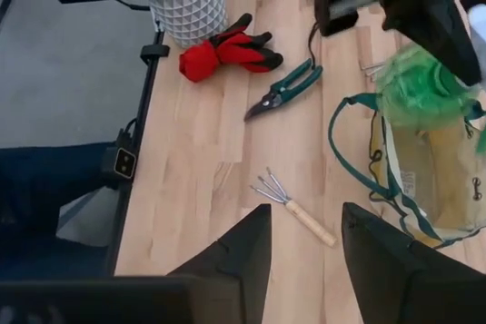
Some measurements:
Gripper-to-wooden handle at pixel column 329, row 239 alignment offset, please.
Options: 0.06 m left, 0.20 m down | 0.06 m right, 0.20 m down | 0.06 m left, 0.20 m up | 0.06 m right, 0.20 m up
0.06 m right, 0.20 m down
Is the bag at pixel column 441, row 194 beyond where the jaws end up after a 0.7 m advance along their pointing direction?
Options: Yes | No
No
Left or right of the gripper: the bag?
Options: left | right
right
How far ahead of your fingertips is the wooden handle, counting only the way the gripper faces?
Options: 0.77 m | 0.27 m | 1.30 m | 0.46 m
0.27 m
